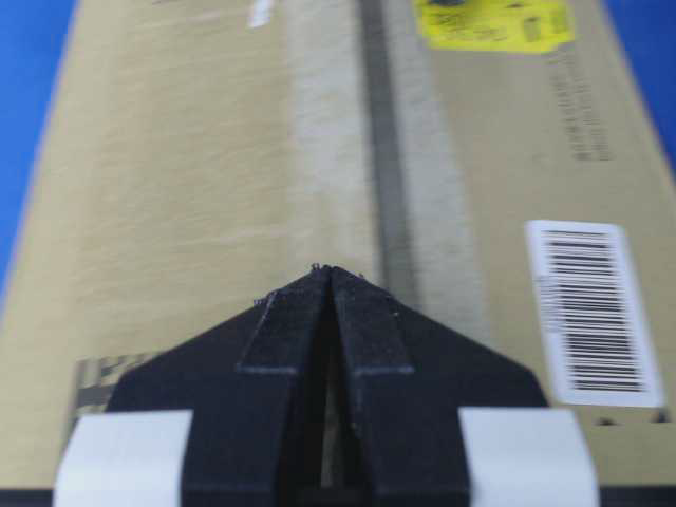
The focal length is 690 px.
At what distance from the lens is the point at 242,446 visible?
81 mm

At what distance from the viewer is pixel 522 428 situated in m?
0.081

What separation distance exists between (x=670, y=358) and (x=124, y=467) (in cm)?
12.7

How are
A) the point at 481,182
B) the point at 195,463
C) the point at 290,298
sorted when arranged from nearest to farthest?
the point at 195,463, the point at 290,298, the point at 481,182

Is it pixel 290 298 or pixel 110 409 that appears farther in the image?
pixel 290 298

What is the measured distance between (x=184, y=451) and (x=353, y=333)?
1.52 inches

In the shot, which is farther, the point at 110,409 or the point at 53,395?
the point at 53,395

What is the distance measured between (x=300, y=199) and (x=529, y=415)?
9.7cm

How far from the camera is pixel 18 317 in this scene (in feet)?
0.539

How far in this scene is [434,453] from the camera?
7.9cm

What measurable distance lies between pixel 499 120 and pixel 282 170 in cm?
6.2

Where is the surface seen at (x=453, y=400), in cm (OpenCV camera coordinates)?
(1.5, 1.7, 8.7)

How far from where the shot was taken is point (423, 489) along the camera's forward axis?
7.7cm

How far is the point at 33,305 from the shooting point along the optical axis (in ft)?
0.543

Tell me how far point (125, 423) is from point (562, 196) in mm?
132

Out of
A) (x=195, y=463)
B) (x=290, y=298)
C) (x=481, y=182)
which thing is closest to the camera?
(x=195, y=463)

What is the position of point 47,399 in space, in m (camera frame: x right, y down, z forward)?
(-0.063, 0.030, 0.152)

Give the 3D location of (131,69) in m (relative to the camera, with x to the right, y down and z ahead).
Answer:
(-0.060, -0.057, 0.203)

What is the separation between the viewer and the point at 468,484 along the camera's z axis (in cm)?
7.8

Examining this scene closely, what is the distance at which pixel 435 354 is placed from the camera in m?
0.102

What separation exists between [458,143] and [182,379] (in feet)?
0.368

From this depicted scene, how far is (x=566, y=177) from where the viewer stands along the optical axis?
0.594 ft
